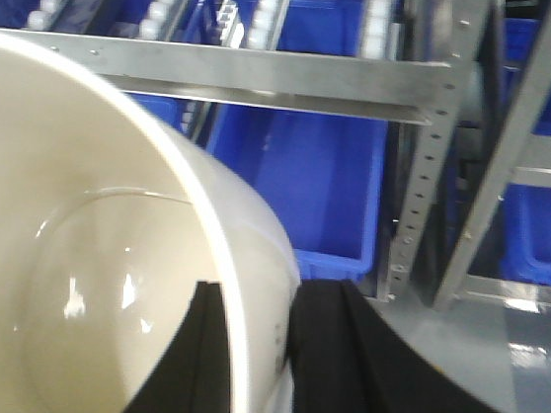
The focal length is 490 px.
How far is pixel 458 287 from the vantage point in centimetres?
101.6

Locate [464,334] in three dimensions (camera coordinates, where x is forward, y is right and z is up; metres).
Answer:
(1.015, 0.383, -0.258)

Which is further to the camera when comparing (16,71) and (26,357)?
(26,357)

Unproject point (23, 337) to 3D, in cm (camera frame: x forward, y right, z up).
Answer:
(17.6, -8.9, -4.6)

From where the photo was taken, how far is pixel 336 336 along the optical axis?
93mm

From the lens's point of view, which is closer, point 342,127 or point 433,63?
point 433,63

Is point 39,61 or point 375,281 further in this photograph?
point 375,281

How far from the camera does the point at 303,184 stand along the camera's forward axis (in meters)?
1.068

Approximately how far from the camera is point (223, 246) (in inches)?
3.39

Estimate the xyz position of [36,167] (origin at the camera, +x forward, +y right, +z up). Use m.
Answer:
(0.161, -0.078, 0.013)

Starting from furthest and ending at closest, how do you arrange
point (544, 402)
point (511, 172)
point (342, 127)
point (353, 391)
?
1. point (342, 127)
2. point (544, 402)
3. point (511, 172)
4. point (353, 391)

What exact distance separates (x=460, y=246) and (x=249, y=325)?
88.2 cm

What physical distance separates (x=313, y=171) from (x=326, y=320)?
0.994 m

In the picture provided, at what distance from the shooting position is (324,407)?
3.06 inches

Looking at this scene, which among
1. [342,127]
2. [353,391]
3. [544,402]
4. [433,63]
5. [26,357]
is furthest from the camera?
[342,127]

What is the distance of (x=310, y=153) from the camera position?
1112 millimetres

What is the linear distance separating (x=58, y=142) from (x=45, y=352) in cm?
7.7

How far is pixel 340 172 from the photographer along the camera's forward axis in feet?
3.515

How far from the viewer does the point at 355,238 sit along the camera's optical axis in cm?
98.2

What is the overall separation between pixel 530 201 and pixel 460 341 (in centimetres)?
31.2

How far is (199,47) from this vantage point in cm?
56.1

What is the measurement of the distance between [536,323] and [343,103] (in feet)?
2.294

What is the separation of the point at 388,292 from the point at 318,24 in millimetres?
584
